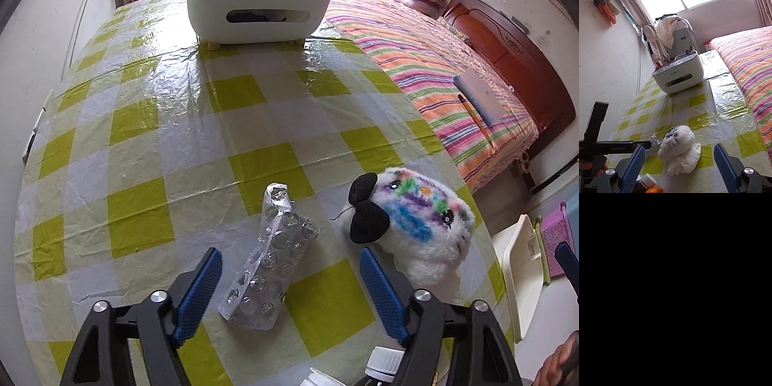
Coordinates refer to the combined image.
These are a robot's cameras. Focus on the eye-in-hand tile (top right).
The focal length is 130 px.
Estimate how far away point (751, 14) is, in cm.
176.2
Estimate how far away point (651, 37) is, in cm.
143.4
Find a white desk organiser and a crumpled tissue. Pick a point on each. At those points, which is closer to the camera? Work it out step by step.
White desk organiser: at (679, 73), depth ≈ 46.9 cm
Crumpled tissue: at (686, 163), depth ≈ 22.3 cm
Comparison: 22.3 < 46.9
Closer: crumpled tissue
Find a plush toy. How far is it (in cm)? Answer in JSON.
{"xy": [676, 142], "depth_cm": 23.2}
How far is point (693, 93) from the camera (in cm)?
49.0
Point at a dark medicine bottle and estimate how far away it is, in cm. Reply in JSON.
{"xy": [643, 186], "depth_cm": 21.8}
